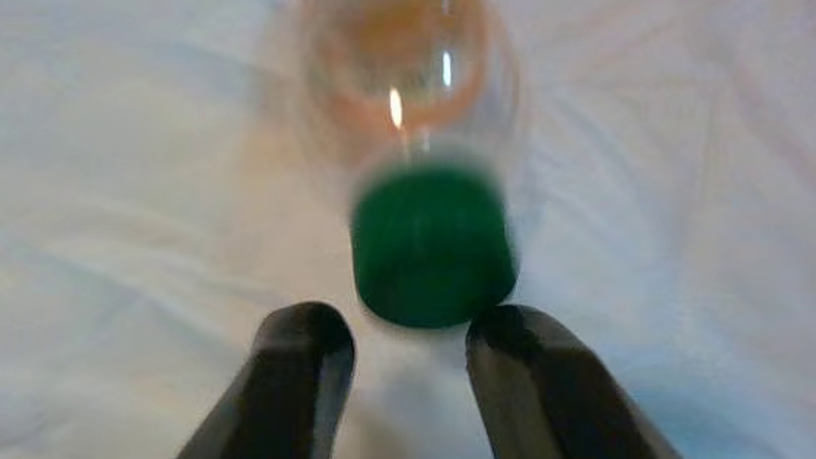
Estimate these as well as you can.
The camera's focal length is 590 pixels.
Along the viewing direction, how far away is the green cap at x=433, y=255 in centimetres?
9.5
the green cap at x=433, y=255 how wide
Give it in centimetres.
2.6
